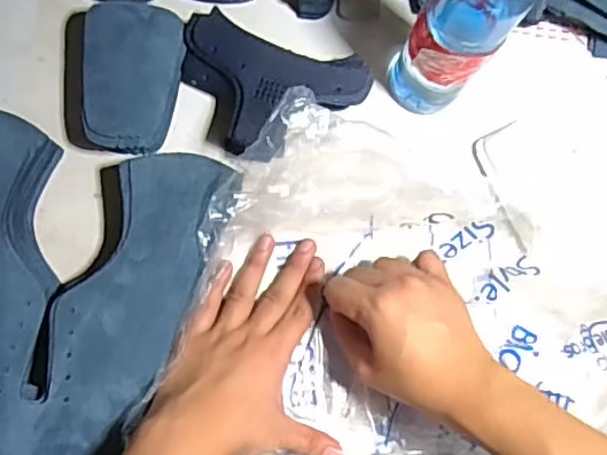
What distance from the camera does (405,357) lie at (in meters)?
0.441

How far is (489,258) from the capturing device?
54.0 centimetres

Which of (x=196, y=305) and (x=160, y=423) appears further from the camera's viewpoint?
(x=196, y=305)

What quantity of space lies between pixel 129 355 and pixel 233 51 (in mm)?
244

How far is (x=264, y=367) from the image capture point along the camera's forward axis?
0.470 meters

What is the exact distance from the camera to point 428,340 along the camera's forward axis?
441 millimetres

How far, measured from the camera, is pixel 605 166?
582mm

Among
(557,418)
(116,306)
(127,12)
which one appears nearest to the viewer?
(557,418)

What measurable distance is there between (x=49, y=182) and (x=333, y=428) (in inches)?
11.57

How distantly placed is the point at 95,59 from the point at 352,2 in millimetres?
220

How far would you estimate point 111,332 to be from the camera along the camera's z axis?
1.536ft

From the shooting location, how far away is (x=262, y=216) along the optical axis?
52.7cm

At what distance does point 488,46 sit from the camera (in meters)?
0.467

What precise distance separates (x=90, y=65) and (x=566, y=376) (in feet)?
1.446

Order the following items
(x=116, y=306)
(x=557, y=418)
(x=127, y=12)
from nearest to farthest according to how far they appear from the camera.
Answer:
(x=557, y=418) → (x=116, y=306) → (x=127, y=12)

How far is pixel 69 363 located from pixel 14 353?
0.040 meters

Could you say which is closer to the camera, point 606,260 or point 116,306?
point 116,306

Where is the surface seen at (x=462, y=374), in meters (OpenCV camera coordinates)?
(0.103, 0.096, 0.431)

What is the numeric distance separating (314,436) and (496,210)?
0.748 ft

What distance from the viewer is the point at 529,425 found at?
0.398m

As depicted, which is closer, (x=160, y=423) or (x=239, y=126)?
(x=160, y=423)

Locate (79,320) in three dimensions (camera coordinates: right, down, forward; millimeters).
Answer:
(-159, 66, 469)

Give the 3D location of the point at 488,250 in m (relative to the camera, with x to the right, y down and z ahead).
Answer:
(0.148, 0.019, 0.539)
